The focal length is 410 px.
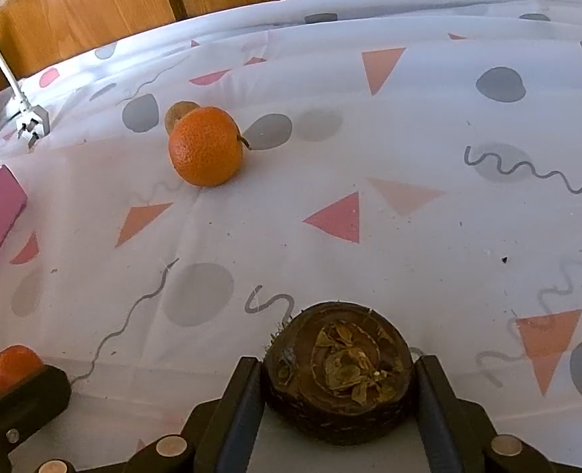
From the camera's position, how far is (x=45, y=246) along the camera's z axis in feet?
0.67

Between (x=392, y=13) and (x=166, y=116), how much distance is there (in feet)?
0.70

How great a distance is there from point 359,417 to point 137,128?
0.787ft

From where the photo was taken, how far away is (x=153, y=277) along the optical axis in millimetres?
170

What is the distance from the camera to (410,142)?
194 mm

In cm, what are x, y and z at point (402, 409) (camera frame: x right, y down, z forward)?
(2.9, 4.7, 10.1)

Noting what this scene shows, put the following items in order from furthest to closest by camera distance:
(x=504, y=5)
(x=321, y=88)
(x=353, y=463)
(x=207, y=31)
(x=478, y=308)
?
(x=207, y=31) > (x=504, y=5) > (x=321, y=88) > (x=478, y=308) > (x=353, y=463)

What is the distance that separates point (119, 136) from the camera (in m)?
0.27

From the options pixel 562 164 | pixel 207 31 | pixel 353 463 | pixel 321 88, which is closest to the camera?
pixel 353 463

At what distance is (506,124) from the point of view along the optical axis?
0.616 ft

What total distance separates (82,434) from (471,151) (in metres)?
0.21

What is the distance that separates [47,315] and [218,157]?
0.367ft

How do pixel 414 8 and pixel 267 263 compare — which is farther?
pixel 414 8

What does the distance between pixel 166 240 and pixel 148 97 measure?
0.13 m

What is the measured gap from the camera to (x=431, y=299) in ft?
0.44

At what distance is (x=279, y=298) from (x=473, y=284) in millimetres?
70

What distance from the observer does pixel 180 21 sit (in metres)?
0.38

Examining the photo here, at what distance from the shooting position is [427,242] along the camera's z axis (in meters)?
0.15

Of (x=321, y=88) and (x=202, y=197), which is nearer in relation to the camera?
(x=202, y=197)

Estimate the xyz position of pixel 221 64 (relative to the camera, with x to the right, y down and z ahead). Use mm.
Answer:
(-59, -138, 309)

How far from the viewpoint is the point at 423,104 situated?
0.696ft

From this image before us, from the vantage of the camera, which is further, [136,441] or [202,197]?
[202,197]

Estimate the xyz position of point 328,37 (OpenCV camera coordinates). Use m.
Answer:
(0.026, -0.156, 0.294)
